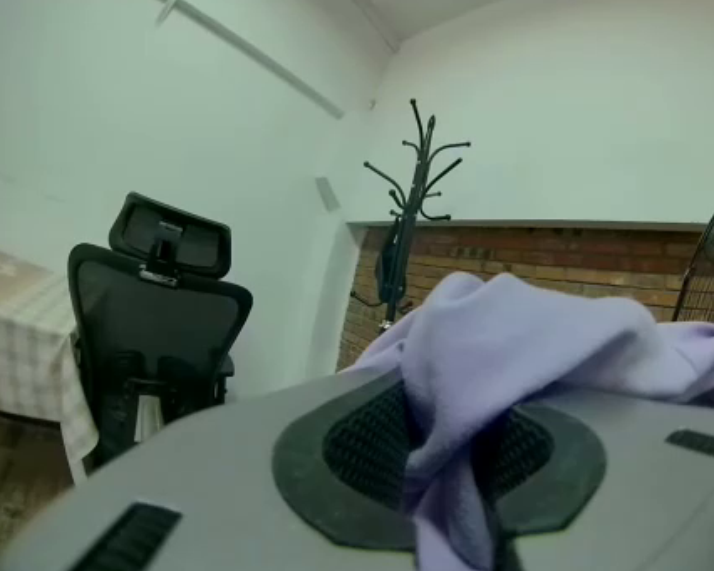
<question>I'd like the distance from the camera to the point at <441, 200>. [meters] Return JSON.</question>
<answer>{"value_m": 1.02}</answer>
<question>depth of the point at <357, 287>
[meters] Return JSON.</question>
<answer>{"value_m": 1.59}</answer>
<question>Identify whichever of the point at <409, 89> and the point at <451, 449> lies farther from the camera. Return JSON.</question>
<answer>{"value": "point at <409, 89>"}</answer>
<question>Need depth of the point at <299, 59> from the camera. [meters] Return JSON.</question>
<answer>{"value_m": 1.20}</answer>
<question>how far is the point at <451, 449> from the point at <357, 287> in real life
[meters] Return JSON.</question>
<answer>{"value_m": 1.50}</answer>
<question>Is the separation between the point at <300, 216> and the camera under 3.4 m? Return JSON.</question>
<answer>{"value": true}</answer>
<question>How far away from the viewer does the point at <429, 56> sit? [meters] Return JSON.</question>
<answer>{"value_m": 1.24}</answer>
